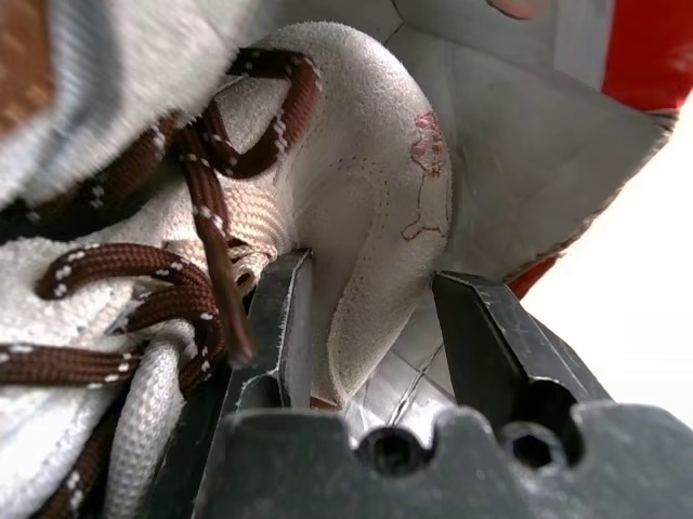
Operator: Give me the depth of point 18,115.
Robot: From where the picture was taken, point 18,115 is about 6.3 centimeters away.
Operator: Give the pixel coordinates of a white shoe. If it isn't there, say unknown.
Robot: 368,162
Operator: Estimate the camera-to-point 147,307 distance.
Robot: Measured from the camera, point 147,307 is 6.6 centimeters away.
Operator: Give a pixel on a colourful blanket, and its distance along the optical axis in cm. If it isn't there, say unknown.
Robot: unknown
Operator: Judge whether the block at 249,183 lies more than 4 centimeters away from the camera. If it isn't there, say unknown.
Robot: unknown
